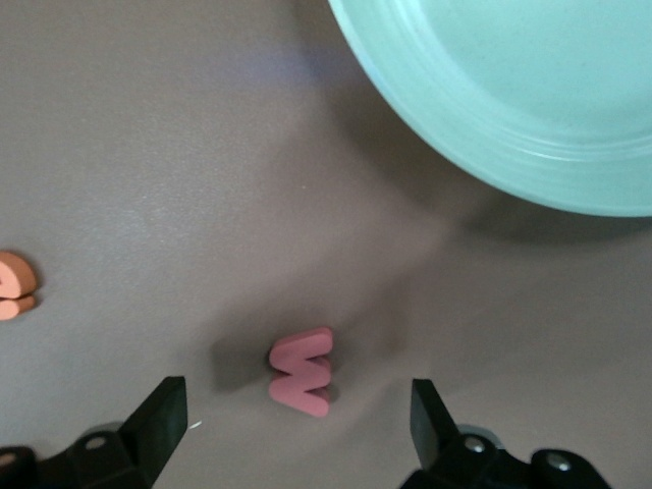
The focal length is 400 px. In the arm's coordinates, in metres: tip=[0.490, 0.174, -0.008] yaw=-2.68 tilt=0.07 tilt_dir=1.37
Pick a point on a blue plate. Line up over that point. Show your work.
Blue plate: at (528, 92)
Going straight down, the gripper lands at: (302, 389)
Error right in the picture ≈ 0.079 m
Error up in the picture ≈ 0.115 m
Picture right, in the arm's axes = (cos(yaw), sin(yaw)) = (cos(-2.68), sin(-2.68)) = (-0.895, -0.445)
Picture up, in the arm's axes = (-sin(yaw), cos(yaw)) = (0.445, -0.895)
Move = error right * picture right + error up * picture up = 0.079 * (-0.895, -0.445) + 0.115 * (0.445, -0.895) = (-0.020, -0.138) m
New position = tip + move = (0.490, 0.174) + (-0.020, -0.138) = (0.470, 0.036) m
Distance to move = sqrt((-0.020)^2 + (-0.138)^2) = 0.139 m
Lined up to begin with (within 0.02 m)? 0.139 >= 0.02, so no
